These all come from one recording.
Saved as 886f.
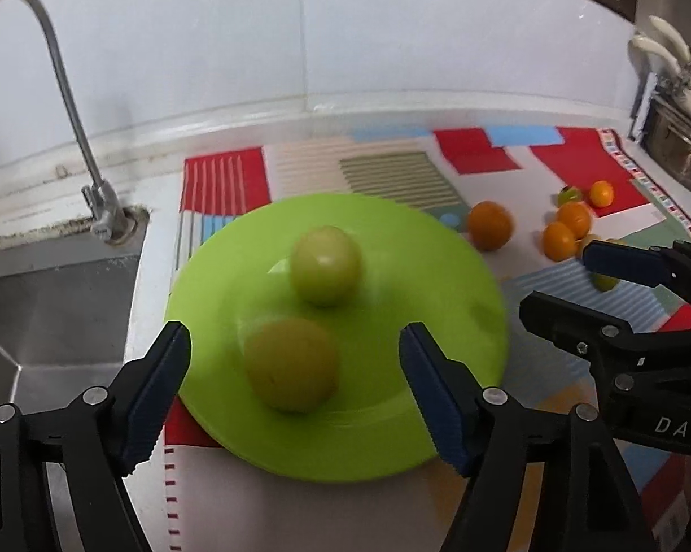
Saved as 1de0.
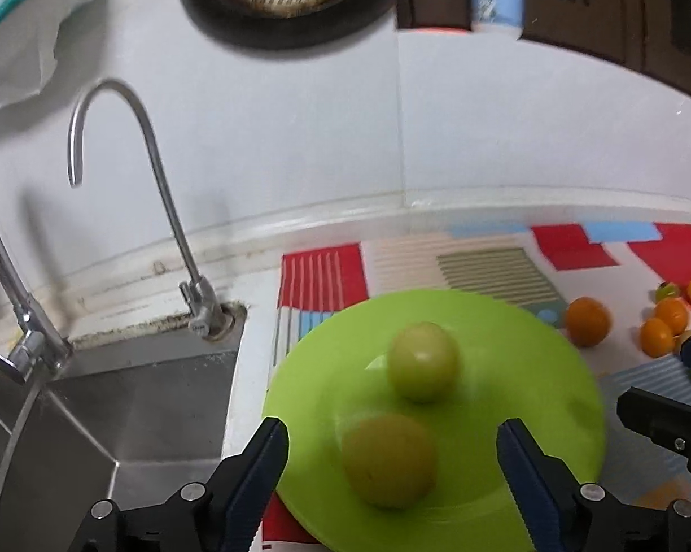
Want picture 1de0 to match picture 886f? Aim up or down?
down

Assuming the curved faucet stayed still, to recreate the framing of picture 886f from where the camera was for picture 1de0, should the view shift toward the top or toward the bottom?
toward the bottom

